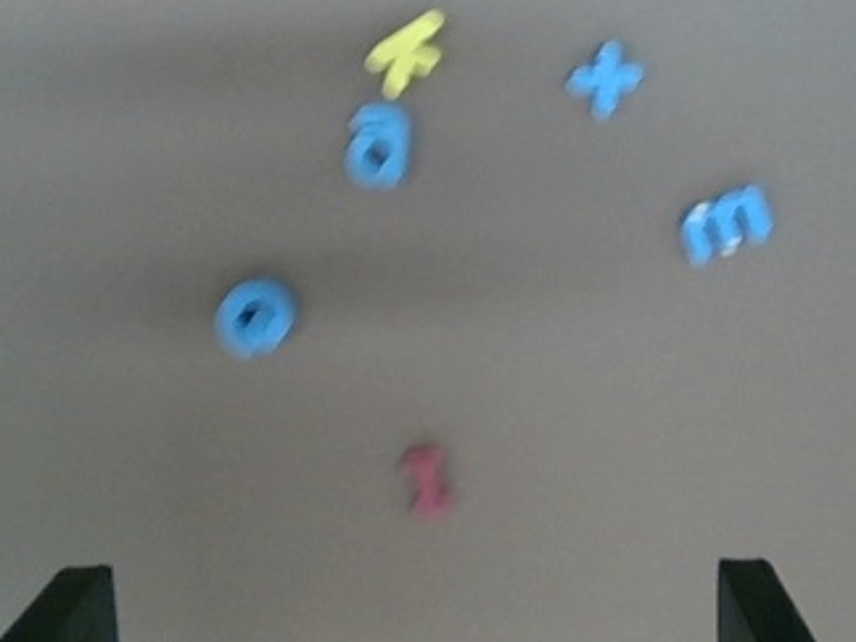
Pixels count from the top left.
Query: Quick one: fingertip distance to the blue plus @ (611,75), in cm? No need to be exact.
Result: Measured from the fingertips, the blue plus @ (611,75) is 31 centimetres away.
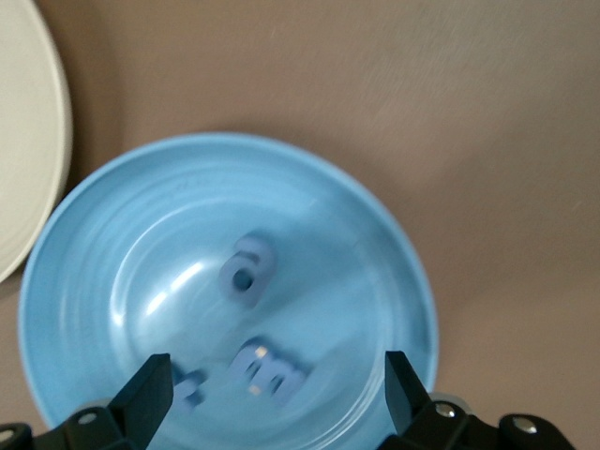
Query: Quick one: fingertip distance to the blue plate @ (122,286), in cm? No need to be exact.
Result: Measured from the fingertips, the blue plate is 10 centimetres away.
